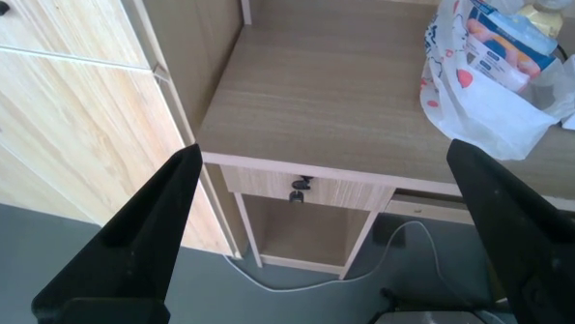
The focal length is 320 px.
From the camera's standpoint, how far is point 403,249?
43.37 inches

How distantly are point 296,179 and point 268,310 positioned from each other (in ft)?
2.197

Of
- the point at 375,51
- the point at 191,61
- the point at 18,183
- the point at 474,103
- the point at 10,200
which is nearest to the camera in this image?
the point at 474,103

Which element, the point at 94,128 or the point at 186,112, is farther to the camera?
the point at 94,128

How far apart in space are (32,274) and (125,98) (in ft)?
3.254

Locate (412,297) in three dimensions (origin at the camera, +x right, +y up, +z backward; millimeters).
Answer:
(399, -433, -1011)

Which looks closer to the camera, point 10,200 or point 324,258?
point 324,258

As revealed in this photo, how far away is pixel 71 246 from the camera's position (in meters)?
1.139

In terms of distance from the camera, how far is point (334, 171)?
0.462 m

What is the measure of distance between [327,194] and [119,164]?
41.5 centimetres

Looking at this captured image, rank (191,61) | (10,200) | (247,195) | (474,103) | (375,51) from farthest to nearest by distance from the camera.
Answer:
(10,200)
(247,195)
(375,51)
(191,61)
(474,103)

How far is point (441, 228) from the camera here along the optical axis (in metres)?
1.143

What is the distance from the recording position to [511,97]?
0.407m

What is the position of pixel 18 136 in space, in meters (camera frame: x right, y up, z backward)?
(-0.528, 0.050, -0.639)

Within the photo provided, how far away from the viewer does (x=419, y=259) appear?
1.078 metres

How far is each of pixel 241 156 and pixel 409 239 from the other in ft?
2.847

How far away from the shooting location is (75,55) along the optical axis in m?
0.417

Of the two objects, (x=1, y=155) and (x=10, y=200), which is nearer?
(x=1, y=155)

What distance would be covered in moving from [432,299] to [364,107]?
78.5cm

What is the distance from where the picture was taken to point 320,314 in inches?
39.04

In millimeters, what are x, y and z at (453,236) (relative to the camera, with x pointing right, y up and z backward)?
(593, -265, -1125)

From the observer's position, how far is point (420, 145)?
48.5 cm

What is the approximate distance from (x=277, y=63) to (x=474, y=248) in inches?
38.11
